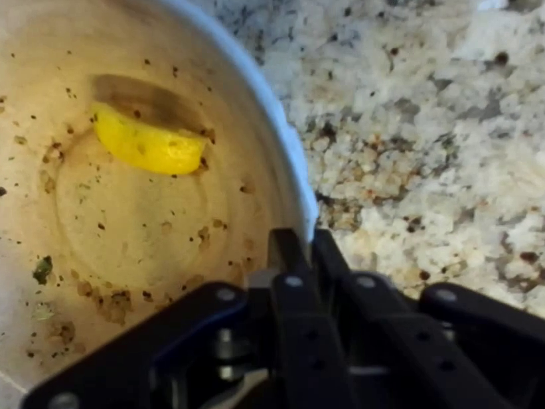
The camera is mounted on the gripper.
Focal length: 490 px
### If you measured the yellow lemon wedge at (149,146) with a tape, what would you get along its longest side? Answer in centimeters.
5.2 centimeters.

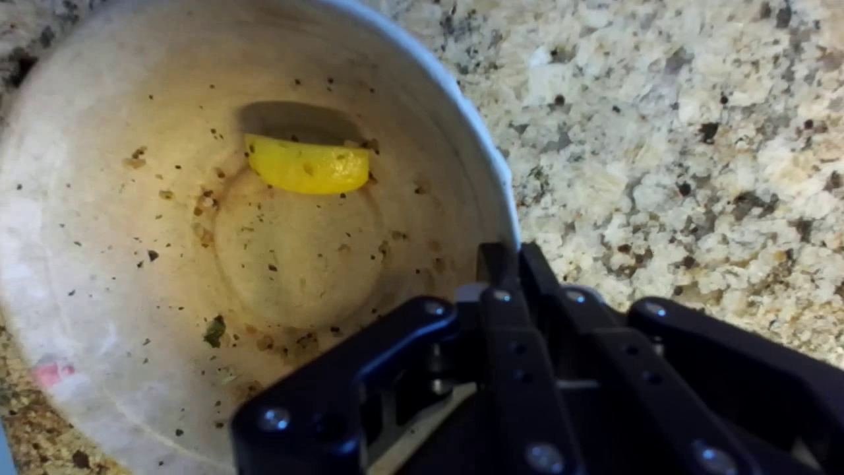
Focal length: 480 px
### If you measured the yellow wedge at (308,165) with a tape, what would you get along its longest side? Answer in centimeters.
5.2 centimeters.

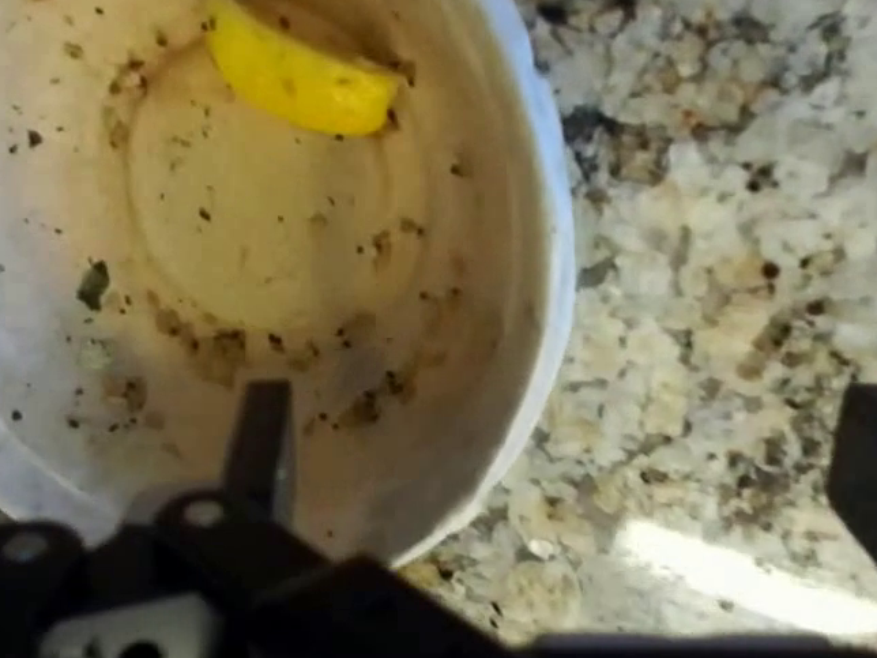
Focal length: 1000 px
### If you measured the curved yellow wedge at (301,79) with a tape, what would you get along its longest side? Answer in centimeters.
5.4 centimeters.

